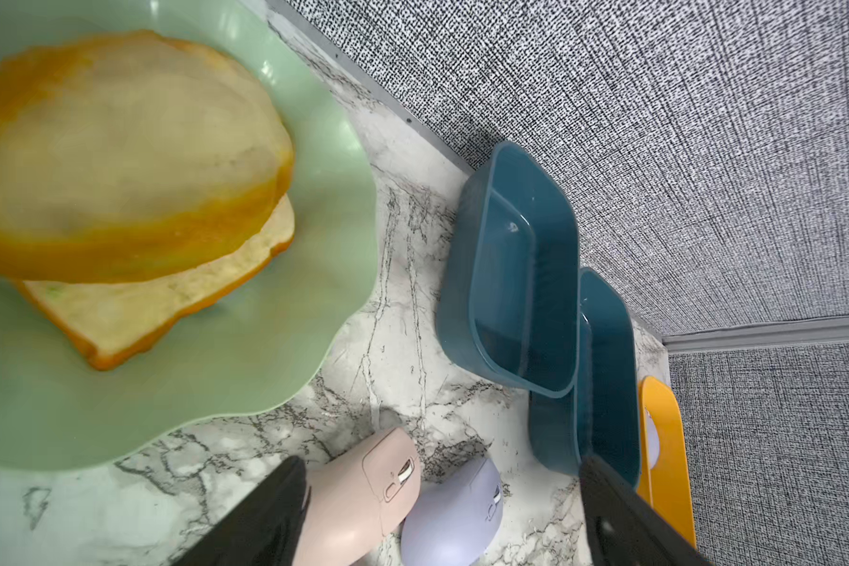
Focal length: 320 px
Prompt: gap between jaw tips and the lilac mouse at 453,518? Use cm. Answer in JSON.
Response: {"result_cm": 19.0}

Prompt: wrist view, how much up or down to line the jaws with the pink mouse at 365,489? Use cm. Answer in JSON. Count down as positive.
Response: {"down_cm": 11.0}

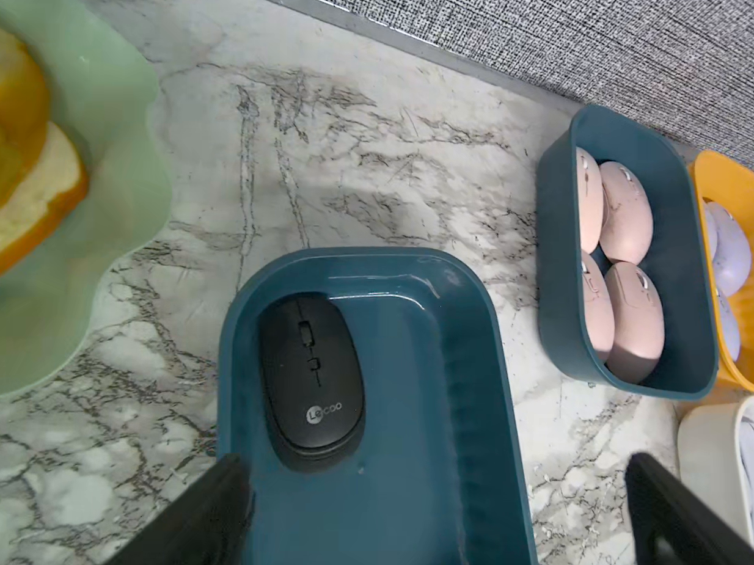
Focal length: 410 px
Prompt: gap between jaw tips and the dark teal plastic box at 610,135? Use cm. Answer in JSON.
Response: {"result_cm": 38.3}

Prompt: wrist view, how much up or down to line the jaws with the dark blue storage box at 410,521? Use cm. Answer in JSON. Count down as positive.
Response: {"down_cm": 18.3}

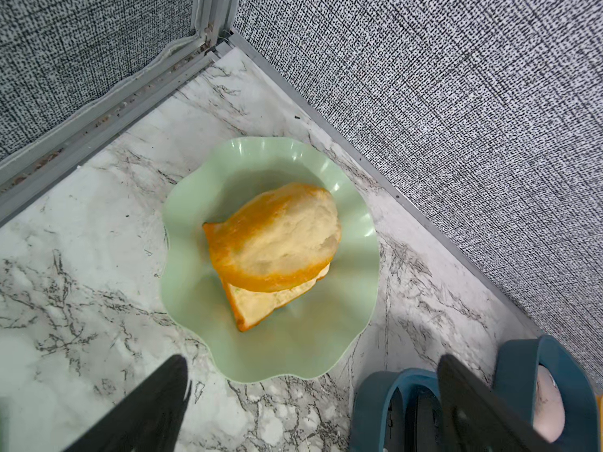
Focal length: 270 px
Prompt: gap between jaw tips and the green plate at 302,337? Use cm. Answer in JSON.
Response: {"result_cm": 19.6}

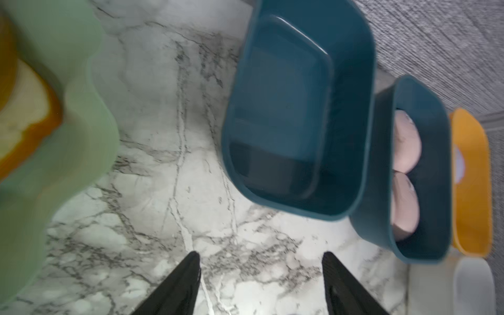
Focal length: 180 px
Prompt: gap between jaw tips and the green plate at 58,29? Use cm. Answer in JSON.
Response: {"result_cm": 17.9}

